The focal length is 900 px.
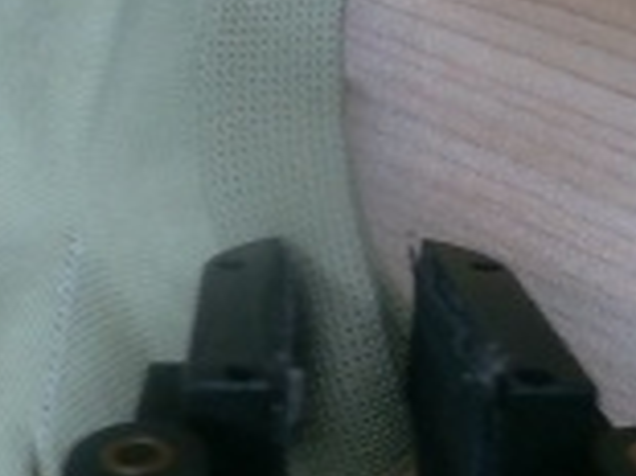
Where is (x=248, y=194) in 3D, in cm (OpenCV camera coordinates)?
(-0.8, -0.5, 10.3)

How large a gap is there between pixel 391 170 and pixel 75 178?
4.4 centimetres

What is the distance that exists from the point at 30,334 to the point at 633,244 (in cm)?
8.1

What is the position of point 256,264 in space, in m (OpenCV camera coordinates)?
(-0.007, 0.003, 0.093)

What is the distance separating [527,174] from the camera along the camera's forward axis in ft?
0.419

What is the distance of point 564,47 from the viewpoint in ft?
0.435

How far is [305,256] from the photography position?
0.330ft

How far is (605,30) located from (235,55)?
0.189 ft

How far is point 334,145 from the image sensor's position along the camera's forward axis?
0.105 metres

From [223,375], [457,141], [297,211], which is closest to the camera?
[223,375]

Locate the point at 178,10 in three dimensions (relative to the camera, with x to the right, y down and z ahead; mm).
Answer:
(-17, -28, 111)

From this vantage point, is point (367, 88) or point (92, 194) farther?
point (367, 88)

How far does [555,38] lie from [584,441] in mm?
75

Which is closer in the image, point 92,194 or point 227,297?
point 227,297

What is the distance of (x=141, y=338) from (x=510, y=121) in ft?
0.203

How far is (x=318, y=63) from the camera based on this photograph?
108 mm

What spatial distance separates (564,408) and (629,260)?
0.185ft

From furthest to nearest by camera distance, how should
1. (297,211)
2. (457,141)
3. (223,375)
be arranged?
(457,141) → (297,211) → (223,375)

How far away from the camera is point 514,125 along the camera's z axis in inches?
5.10

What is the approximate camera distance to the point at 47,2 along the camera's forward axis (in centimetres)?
11.9

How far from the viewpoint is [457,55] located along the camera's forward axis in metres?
0.133

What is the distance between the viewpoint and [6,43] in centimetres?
11.7

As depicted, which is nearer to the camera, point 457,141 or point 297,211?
point 297,211
